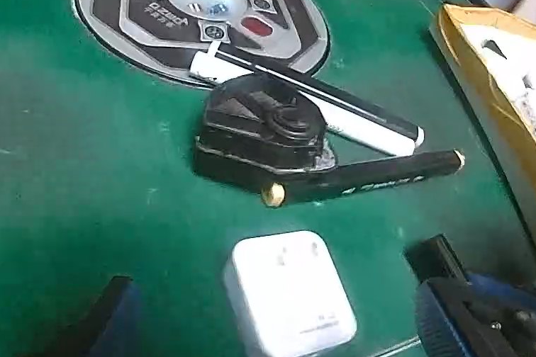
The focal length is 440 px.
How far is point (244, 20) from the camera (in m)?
0.300
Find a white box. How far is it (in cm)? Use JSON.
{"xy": [288, 298], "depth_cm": 14.9}
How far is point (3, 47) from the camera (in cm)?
20.9
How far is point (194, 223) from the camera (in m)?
0.191
